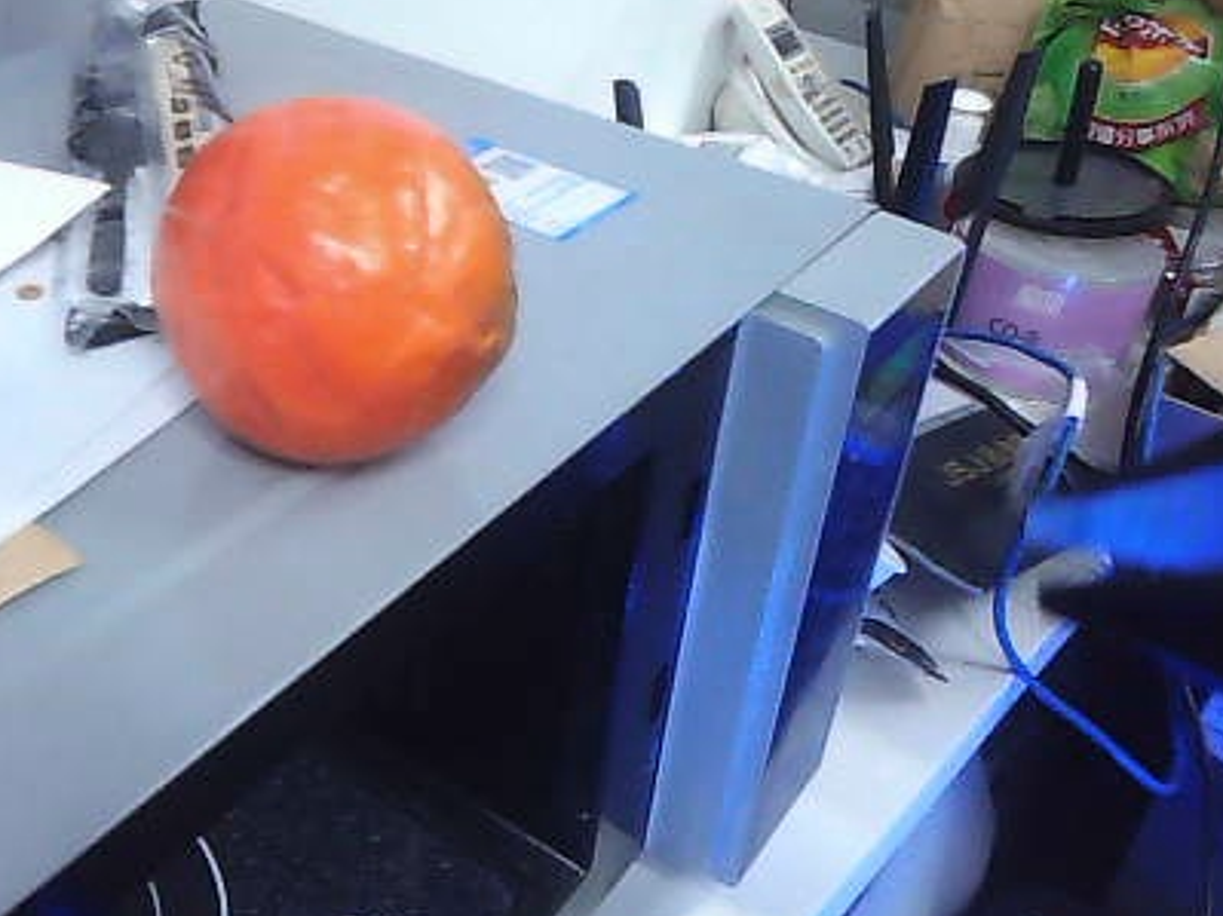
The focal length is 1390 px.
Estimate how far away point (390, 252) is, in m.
0.267
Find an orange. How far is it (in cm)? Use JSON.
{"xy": [338, 301], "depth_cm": 26.5}
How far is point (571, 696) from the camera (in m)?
0.455
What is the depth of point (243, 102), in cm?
47.6
